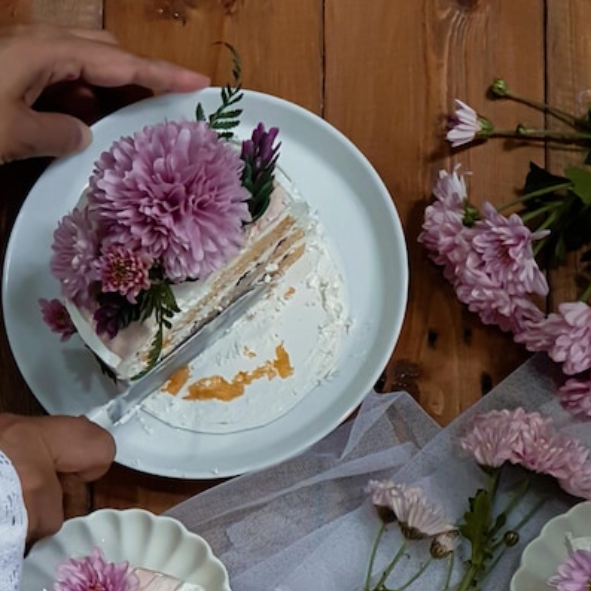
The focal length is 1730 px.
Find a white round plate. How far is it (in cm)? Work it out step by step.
Location: (352, 243)
Endpoints: (12, 350), (402, 237)
Apparent span = sqrt((402 - 12)^2 + (350 - 237)^2) = 406 px
Physical span: about 27.0 cm
Distance from the camera = focal length * physical span / apparent span = 1730 * 27.0 / 406 = 115.0 cm
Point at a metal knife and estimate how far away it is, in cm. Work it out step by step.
Location: (173, 362)
Endpoints: (96, 423), (267, 285)
Apparent span = sqrt((267 - 96)^2 + (423 - 285)^2) = 220 px
Physical span: about 14.6 cm
Distance from the camera = focal length * physical span / apparent span = 1730 * 14.6 / 220 = 114.8 cm
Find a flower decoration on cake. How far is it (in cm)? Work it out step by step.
Location: (161, 216)
Endpoints: (57, 332), (259, 124)
Apparent span = sqrt((259 - 57)^2 + (332 - 124)^2) = 290 px
Physical span: about 17.3 cm
Distance from the camera = focal length * physical span / apparent span = 1730 * 17.3 / 290 = 103.2 cm
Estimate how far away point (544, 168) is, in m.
1.186
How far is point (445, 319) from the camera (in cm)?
118.6
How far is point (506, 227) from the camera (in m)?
1.120
